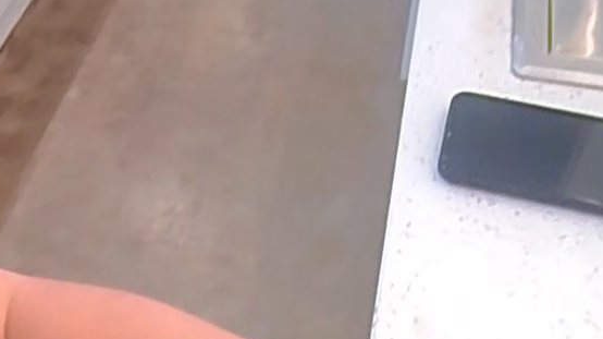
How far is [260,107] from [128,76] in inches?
11.01

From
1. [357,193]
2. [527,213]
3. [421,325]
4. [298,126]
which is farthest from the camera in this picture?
[298,126]

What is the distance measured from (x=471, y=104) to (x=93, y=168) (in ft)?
3.735

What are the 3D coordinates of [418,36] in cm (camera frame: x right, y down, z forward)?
(9.1, -10.3, 60.6)

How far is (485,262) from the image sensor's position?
470 millimetres

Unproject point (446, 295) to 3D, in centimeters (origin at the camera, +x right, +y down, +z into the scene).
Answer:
(8.5, 7.4, 45.7)

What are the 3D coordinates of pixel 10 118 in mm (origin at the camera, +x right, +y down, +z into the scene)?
(-586, -103, 1568)

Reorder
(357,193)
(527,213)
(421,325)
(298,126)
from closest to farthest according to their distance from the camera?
1. (421,325)
2. (527,213)
3. (357,193)
4. (298,126)

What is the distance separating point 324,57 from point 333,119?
0.560 feet

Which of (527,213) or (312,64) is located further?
(312,64)

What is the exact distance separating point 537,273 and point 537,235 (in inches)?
1.05

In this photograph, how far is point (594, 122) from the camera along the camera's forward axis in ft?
1.747

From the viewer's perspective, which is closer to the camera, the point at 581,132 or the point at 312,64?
the point at 581,132

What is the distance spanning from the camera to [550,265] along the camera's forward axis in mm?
470

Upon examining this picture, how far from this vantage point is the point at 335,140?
149.8 centimetres

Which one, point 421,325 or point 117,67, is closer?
point 421,325

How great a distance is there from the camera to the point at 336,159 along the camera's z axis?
4.803 ft

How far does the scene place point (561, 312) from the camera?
0.451 m

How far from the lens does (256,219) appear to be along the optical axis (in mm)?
1405

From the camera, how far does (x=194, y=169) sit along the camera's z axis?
149.5 cm

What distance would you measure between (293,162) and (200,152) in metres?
0.186

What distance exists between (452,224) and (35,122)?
1241mm

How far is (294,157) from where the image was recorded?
1.487 metres
